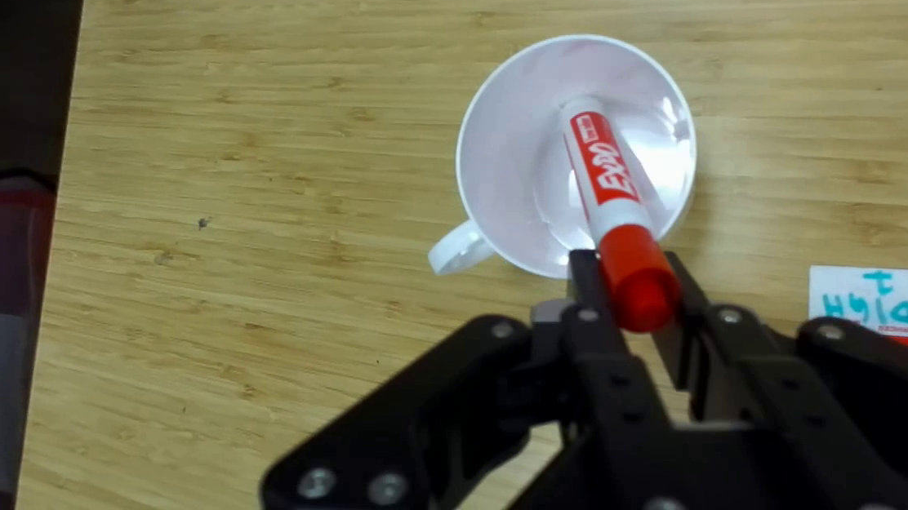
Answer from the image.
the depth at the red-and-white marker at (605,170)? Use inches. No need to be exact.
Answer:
That's 7in.
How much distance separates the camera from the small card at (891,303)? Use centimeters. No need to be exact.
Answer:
Roughly 22cm.
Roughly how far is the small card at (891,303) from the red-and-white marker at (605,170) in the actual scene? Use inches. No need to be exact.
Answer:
Looks like 5in.
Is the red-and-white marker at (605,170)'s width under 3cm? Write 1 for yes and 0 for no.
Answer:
1
